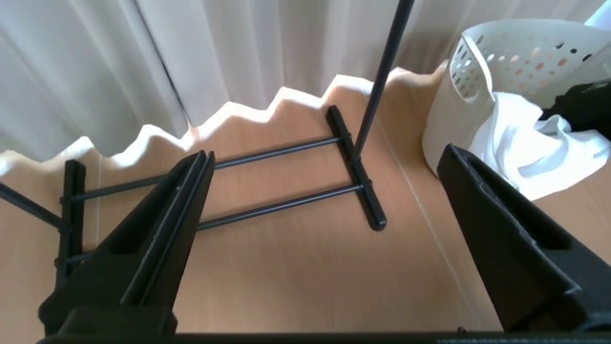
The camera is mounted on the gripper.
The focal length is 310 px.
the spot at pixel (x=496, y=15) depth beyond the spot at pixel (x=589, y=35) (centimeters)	22.5
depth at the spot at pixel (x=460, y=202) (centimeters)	18.9
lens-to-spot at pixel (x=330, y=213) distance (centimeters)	84.3
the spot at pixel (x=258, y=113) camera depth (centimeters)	100.8
